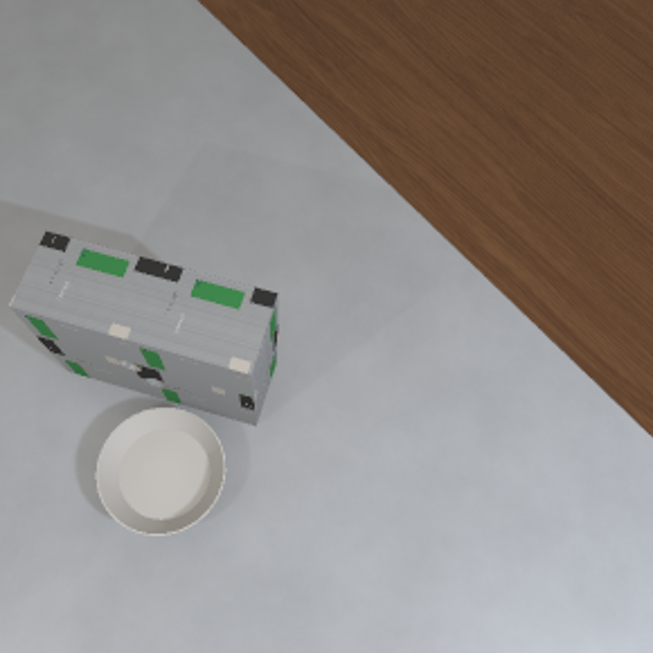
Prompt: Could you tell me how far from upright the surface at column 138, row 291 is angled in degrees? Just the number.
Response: 90

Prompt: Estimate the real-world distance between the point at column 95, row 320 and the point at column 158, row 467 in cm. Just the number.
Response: 16.7

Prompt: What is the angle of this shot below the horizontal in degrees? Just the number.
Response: 65

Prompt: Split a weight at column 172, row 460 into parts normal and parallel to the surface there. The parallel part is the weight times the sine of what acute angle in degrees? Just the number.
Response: 0

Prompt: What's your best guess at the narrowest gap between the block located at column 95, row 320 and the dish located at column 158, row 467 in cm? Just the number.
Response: 1.1

